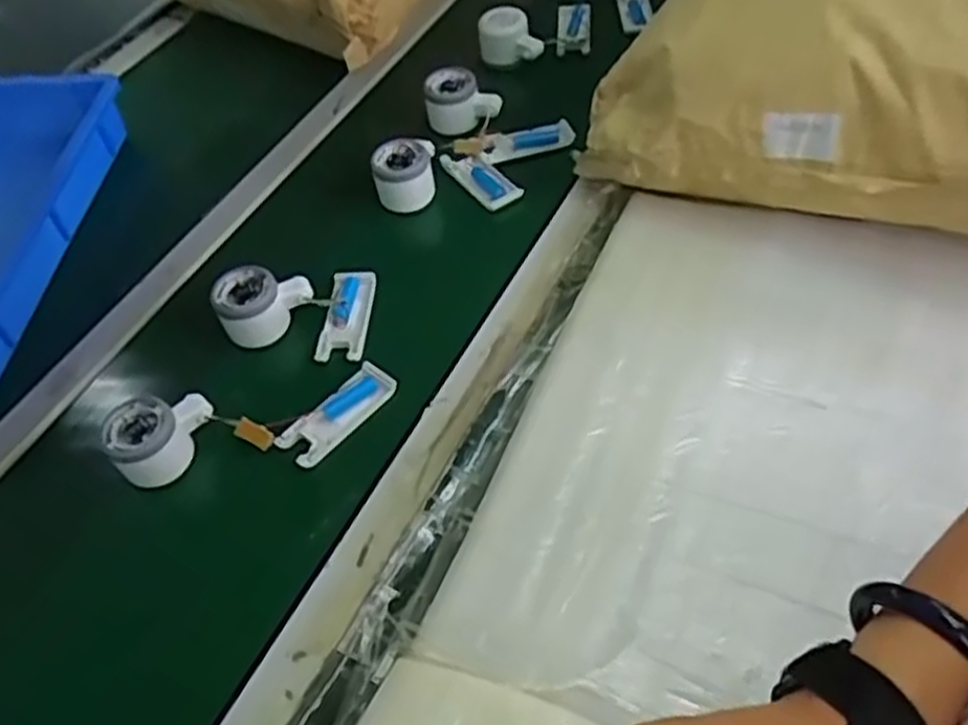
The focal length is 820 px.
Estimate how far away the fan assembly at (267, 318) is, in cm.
74.3
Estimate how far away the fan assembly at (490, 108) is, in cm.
87.0
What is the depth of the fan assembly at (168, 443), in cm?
66.0
